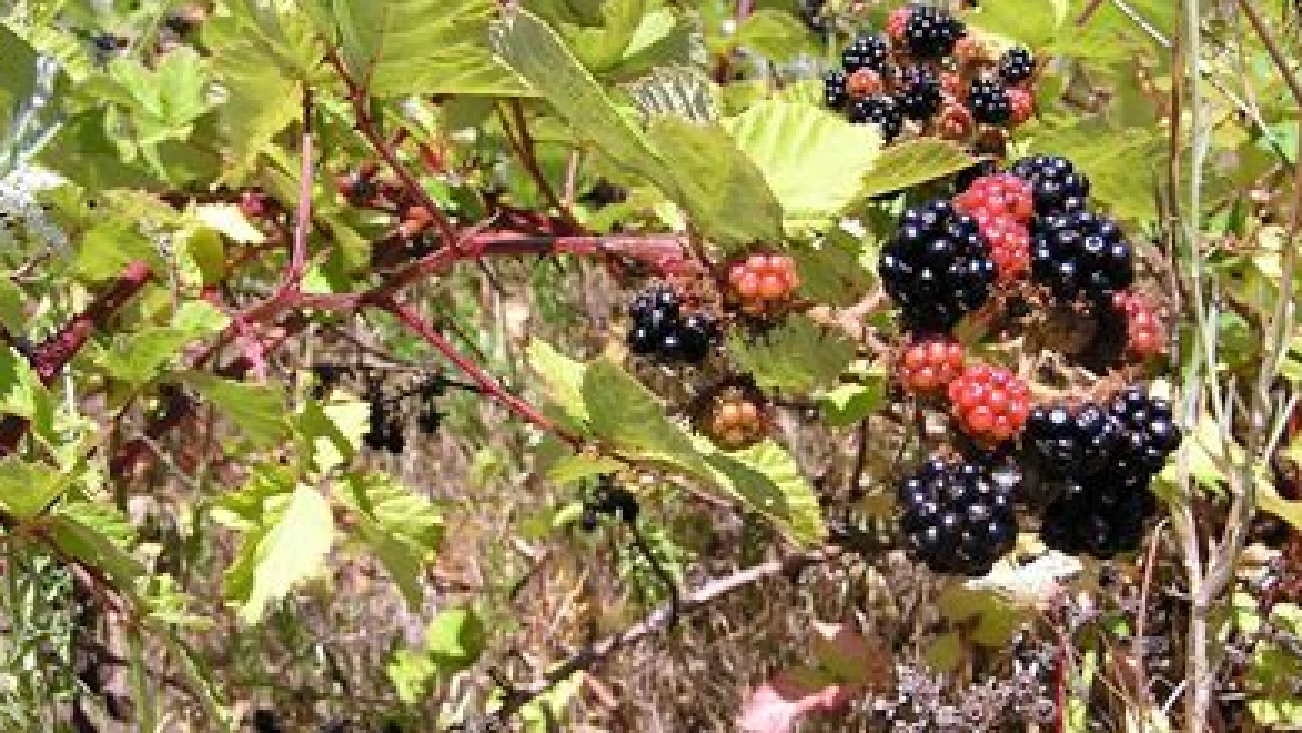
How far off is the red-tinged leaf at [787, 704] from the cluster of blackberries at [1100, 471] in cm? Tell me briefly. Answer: Approximately 19 cm.
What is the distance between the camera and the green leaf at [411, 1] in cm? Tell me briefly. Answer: Roughly 41 cm.
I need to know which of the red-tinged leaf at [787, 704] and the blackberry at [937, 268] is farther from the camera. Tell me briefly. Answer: The red-tinged leaf, I'd say.
